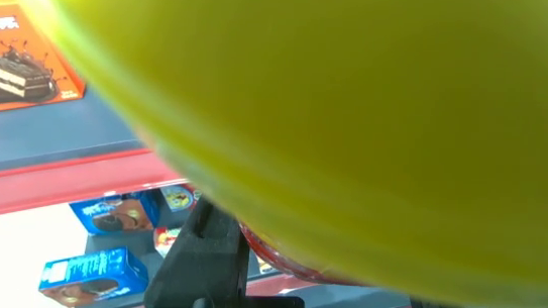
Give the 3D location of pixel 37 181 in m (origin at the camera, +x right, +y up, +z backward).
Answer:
(-0.210, -0.024, -0.304)

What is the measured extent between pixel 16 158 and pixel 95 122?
0.07 m

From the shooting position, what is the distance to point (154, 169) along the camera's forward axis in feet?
1.04

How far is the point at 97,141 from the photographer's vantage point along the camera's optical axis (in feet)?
1.01

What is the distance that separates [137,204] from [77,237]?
0.15 m

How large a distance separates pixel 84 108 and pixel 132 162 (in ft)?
0.27

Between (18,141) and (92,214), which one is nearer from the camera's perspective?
(18,141)

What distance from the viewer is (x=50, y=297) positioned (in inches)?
21.90

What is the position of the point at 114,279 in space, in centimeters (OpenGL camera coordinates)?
(-26.5, -20.9, -56.0)

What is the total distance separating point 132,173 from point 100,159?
0.098 feet

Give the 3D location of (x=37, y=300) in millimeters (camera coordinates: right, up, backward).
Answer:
(-414, -257, -597)

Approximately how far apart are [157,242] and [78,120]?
1.136ft

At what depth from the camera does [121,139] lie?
0.31 m

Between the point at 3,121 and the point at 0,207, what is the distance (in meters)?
0.08

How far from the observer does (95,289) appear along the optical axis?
1.857ft

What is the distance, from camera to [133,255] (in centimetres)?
59.8

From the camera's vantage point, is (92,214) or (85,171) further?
(92,214)

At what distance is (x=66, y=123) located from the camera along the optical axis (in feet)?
1.06

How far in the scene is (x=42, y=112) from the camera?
335 mm

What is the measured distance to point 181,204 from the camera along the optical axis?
68.3 centimetres
